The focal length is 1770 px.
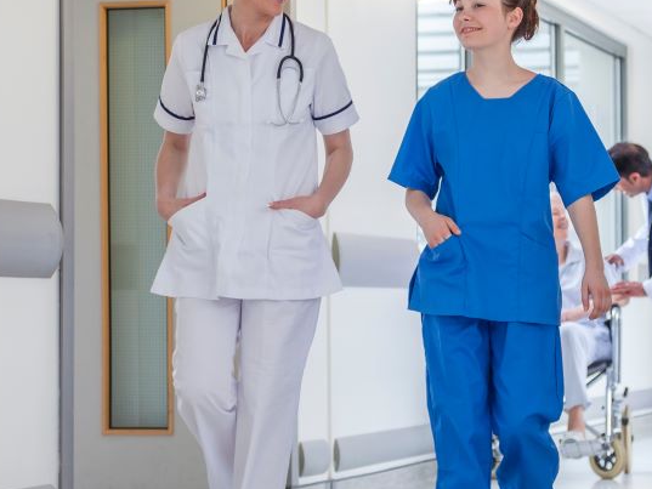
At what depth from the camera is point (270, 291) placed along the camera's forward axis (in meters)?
3.98

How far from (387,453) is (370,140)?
1.18 meters

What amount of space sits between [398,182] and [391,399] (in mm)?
2865

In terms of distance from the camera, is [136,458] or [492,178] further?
[136,458]

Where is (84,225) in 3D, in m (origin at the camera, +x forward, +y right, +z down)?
(6.13, -0.82, -0.07)

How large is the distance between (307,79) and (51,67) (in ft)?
2.86

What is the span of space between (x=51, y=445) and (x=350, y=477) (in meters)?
1.97

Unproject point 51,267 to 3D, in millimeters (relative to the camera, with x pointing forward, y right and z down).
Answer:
(4556, -691, 59)

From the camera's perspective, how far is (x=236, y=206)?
4009 millimetres

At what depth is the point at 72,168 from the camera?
4.66 m

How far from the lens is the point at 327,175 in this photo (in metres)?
4.09

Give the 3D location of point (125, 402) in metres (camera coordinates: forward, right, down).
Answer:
(6.13, -0.68, 0.54)

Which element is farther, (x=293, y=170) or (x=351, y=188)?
(x=351, y=188)

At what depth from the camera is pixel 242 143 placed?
13.2ft

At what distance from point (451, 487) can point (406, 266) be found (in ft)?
9.98

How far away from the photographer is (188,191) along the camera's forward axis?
13.5 ft

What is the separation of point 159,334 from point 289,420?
2080mm

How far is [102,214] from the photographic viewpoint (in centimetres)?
609

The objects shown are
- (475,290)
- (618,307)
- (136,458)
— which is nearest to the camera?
(475,290)

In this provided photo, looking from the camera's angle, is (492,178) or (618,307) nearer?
(492,178)

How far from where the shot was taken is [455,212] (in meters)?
3.99

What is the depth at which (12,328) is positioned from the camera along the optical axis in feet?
14.5

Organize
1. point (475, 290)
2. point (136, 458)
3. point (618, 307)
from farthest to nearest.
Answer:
point (618, 307) → point (136, 458) → point (475, 290)
